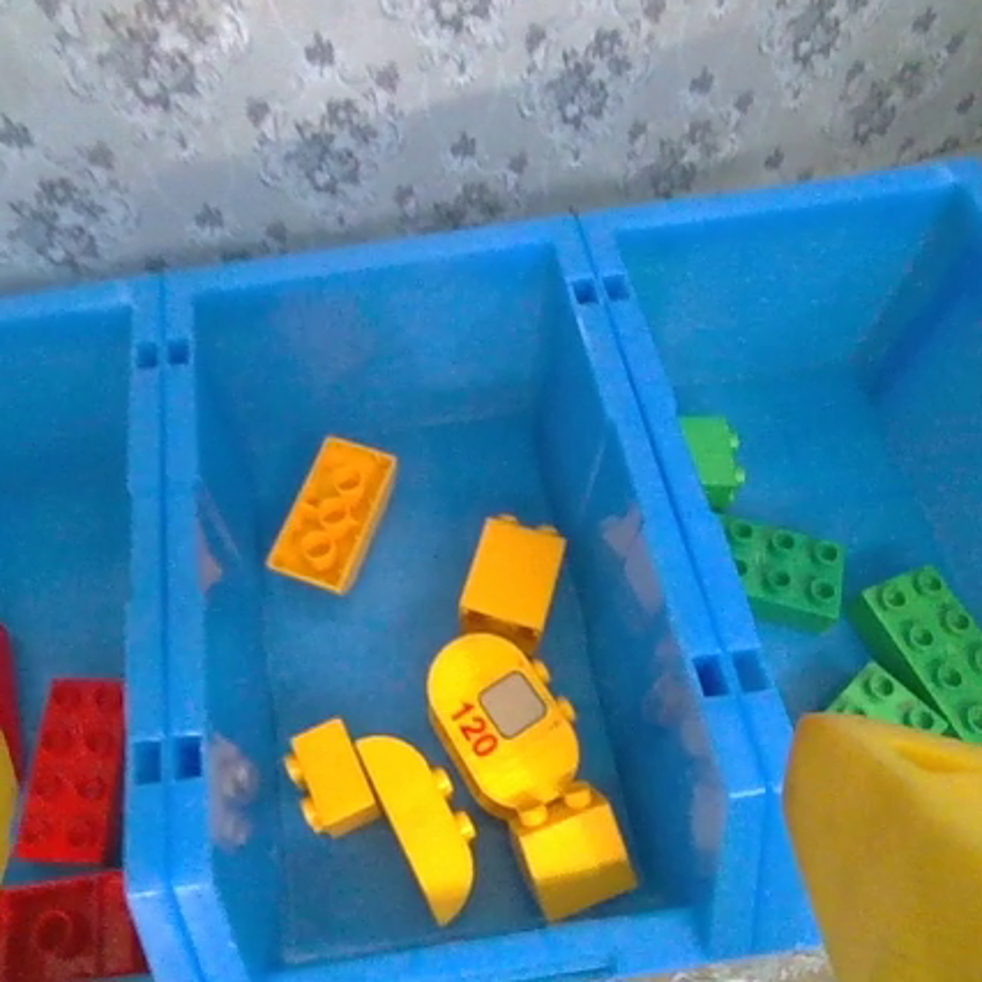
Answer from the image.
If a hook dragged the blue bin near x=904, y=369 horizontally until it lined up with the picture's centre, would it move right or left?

left

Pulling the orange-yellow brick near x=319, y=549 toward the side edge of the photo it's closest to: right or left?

left

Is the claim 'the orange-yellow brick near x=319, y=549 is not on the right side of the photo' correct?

yes

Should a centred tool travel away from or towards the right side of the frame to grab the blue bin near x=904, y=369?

towards

